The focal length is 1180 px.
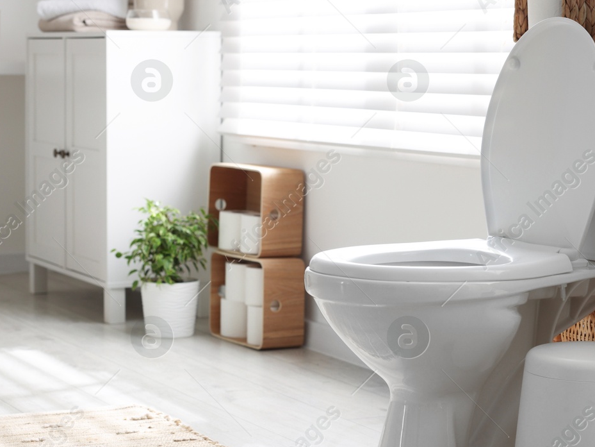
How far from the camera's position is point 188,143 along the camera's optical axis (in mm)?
4062

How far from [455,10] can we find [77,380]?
1410 mm

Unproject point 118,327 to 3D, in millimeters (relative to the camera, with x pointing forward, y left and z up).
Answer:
(3961, 603, -349)

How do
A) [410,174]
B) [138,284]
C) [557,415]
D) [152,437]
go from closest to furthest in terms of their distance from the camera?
1. [557,415]
2. [152,437]
3. [410,174]
4. [138,284]

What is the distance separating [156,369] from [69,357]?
1.01 feet

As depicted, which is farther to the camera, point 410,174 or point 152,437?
point 410,174

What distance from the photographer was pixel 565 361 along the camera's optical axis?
2.09 m

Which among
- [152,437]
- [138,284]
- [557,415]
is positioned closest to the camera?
[557,415]

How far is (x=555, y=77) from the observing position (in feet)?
7.63

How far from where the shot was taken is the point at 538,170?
2.36 m

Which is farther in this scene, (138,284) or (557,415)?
(138,284)

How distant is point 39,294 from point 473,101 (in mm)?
2254

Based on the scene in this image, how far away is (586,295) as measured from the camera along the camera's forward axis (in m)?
2.31

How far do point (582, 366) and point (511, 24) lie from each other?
1.04m

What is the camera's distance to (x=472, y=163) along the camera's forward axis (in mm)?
2937

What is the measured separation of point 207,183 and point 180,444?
5.39 feet

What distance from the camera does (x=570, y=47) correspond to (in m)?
2.29

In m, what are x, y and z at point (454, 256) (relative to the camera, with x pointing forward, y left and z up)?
(2.35, -0.31, -0.06)

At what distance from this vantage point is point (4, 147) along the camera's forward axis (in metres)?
5.10

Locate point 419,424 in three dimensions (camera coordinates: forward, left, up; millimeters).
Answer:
(2217, -229, -375)

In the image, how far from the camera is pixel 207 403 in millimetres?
2993

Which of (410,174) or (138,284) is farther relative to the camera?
(138,284)

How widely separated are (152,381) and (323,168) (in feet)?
2.79
